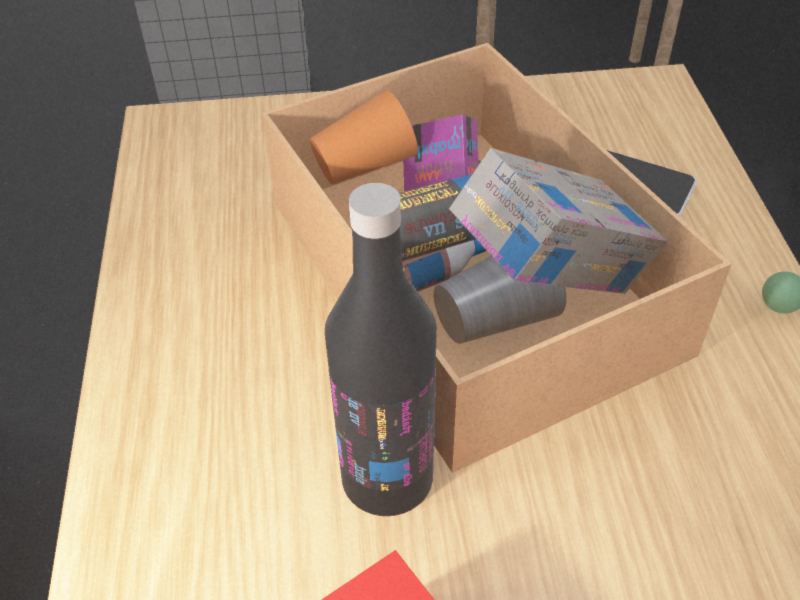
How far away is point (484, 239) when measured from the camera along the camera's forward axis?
2.362 feet

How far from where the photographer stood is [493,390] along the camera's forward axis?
69.2cm

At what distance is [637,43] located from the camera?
7.525 feet

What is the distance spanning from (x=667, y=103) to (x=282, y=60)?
4.160ft

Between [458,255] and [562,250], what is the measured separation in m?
0.169

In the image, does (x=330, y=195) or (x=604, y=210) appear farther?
(x=330, y=195)

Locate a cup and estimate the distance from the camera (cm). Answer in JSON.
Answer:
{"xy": [365, 139], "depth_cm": 85.2}

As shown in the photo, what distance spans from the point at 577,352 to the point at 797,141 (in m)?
1.647

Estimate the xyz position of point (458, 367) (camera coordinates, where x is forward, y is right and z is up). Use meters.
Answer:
(0.821, 0.053, -0.061)

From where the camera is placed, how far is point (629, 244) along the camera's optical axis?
762mm

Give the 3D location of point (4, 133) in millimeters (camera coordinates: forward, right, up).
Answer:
(2169, -947, 399)

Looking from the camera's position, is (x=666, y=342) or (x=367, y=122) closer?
(x=666, y=342)

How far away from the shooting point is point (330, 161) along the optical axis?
0.851 metres

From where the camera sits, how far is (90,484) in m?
0.747

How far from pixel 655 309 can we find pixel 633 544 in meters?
0.186

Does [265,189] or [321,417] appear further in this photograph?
[265,189]

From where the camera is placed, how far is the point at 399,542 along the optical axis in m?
0.708

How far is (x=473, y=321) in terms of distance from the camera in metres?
0.788
